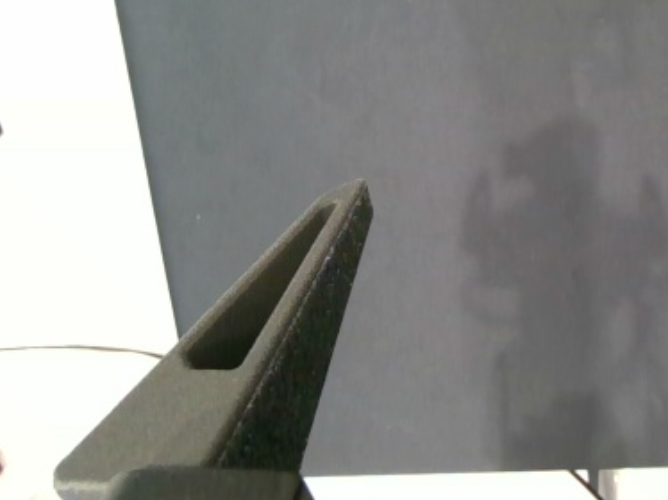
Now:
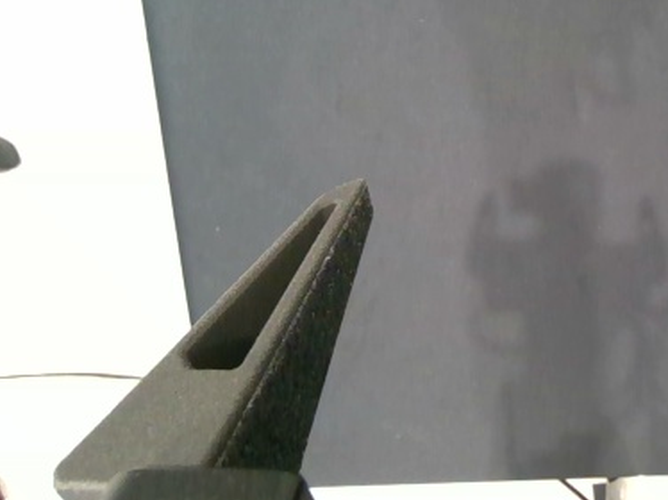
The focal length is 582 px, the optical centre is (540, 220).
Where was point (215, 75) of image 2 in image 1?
[191, 56]
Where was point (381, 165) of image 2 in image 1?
[368, 152]
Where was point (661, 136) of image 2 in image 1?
[661, 124]
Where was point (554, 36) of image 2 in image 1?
[550, 17]
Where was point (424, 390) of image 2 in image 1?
[414, 382]
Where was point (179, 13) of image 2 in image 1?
out of view
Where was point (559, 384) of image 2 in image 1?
[553, 377]
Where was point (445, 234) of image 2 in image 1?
[436, 224]
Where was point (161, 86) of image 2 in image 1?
[135, 67]
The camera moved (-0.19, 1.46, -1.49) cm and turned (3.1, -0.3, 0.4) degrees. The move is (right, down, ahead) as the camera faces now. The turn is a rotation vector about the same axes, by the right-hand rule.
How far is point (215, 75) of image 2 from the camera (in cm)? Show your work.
Same point in image 1: (191, 56)
Lens distortion: small
With the camera's turn undone = (191, 56) rotated by (-3.1, 0.3, -0.4) degrees = (199, 92)
Disparity in y = 92 - 75 = 17 px
Pixels from centre = 92 - 220 = -128 px
Depth = (focal length × move down - pixels from centre × move ahead) / disparity = (582 × 1.46 - (-128) × (-1.49)) / 17 = (849.72 - 190.72) / 17 = 659 / 17 = 38.8 cm
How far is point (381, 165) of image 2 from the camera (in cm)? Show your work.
Same point in image 1: (368, 152)
Lens distortion: small
With the camera's turn undone = (368, 152) rotated by (-3.1, 0.3, -0.4) degrees = (372, 185)
Disparity in y = 185 - 165 = 20 px
Pixels from centre = 185 - 220 = -35 px
Depth = (focal length × move down - pixels from centre × move ahead) / disparity = (582 × 1.46 - (-35) × (-1.49)) / 20 = (849.72 - 52.15) / 20 = 797.57 / 20 = 39.9 cm
